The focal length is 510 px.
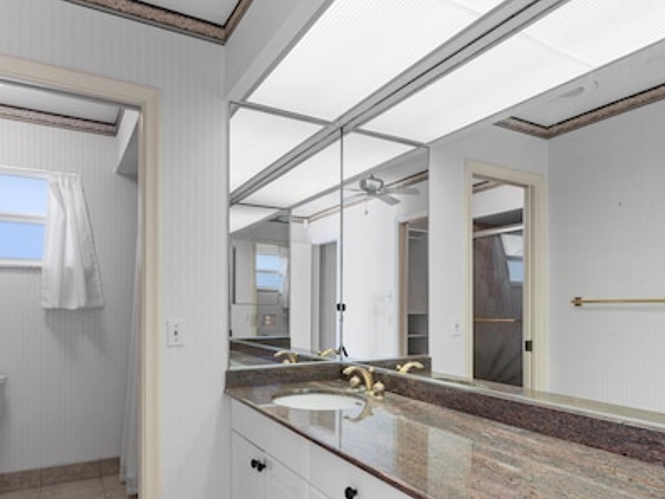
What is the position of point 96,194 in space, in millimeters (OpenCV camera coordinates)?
(-1571, -359, 3650)

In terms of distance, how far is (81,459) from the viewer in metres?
3.41

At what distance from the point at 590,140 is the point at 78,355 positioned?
336 cm

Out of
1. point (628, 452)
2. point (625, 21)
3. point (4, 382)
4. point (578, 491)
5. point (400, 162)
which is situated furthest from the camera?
point (4, 382)

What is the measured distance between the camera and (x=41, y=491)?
10.5 ft

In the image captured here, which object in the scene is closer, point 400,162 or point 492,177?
point 492,177

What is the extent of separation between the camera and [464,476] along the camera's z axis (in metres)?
1.10

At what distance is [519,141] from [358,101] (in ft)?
3.33

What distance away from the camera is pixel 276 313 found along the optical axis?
8.27ft

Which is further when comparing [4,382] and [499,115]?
[4,382]

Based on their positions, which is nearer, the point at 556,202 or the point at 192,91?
the point at 556,202

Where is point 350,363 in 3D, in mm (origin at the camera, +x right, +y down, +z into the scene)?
(91, 553, 2426)

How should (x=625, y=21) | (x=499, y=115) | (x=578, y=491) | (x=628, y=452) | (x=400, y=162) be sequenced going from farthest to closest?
(x=400, y=162) → (x=499, y=115) → (x=625, y=21) → (x=628, y=452) → (x=578, y=491)

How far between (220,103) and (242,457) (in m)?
1.56

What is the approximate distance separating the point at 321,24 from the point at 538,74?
2.40ft

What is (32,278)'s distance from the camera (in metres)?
3.43

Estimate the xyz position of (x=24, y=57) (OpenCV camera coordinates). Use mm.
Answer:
(-1149, -712, 2108)

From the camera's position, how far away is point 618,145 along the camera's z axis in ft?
3.88

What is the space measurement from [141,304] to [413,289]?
1.16 meters

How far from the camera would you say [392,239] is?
2.17 meters

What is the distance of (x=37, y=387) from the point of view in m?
3.37

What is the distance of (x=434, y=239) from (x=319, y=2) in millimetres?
820

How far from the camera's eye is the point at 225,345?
233 cm
